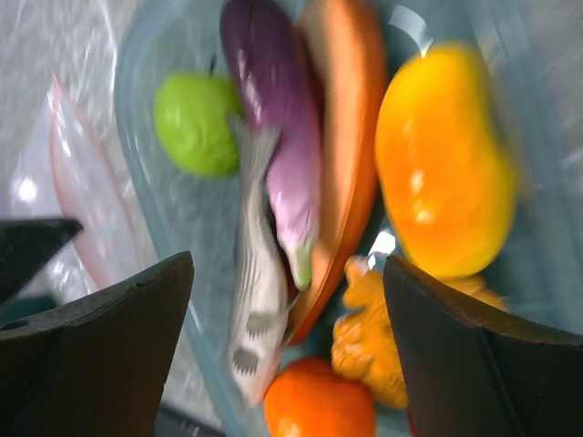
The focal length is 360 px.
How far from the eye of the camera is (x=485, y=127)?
0.167 meters

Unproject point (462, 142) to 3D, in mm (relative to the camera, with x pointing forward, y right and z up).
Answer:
(165, 76, 34)

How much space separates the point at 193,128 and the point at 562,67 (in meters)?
0.204

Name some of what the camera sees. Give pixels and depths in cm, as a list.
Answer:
- lime (196, 123): 22.2 cm

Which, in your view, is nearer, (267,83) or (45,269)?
(267,83)

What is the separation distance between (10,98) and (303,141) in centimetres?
59.0

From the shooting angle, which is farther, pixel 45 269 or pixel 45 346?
pixel 45 269

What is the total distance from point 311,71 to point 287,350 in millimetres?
247

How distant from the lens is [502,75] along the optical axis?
0.624ft

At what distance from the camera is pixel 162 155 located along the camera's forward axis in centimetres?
37.1

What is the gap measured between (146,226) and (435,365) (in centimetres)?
39.3

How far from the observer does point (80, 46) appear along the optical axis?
40.8 centimetres

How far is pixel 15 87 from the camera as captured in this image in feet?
1.749

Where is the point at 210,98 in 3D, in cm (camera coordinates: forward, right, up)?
(22.1, -5.4, 7.3)

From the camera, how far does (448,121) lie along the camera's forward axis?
0.166 m

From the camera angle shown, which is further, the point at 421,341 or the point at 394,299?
the point at 394,299

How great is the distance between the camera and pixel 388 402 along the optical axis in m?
0.260

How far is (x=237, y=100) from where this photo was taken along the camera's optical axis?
22.5 cm
